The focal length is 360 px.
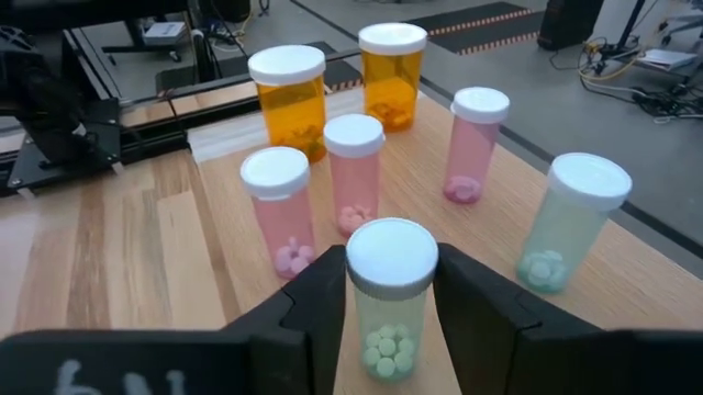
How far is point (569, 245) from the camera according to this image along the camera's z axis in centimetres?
14.3

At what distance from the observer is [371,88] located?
0.832 feet

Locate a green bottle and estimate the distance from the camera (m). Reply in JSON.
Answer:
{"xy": [391, 296], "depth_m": 0.095}

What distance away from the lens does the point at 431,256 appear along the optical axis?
99 millimetres

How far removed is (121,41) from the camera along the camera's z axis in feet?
9.583

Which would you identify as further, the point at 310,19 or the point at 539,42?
the point at 310,19

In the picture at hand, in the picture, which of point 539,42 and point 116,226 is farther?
point 539,42

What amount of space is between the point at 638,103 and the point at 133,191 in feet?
9.245

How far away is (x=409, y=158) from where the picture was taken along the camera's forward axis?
244 mm

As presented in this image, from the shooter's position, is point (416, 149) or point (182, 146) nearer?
point (416, 149)

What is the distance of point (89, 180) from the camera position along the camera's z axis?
0.475 meters

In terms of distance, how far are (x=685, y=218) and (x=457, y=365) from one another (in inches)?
79.24

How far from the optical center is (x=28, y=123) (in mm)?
422

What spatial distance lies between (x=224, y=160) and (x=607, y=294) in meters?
0.237

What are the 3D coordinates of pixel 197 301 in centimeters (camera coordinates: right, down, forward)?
(-15.1, 9.7, 33.3)

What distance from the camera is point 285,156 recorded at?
0.475 feet

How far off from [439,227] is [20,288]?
0.417 metres

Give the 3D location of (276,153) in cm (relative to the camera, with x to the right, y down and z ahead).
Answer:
(-3.3, -1.9, 14.7)
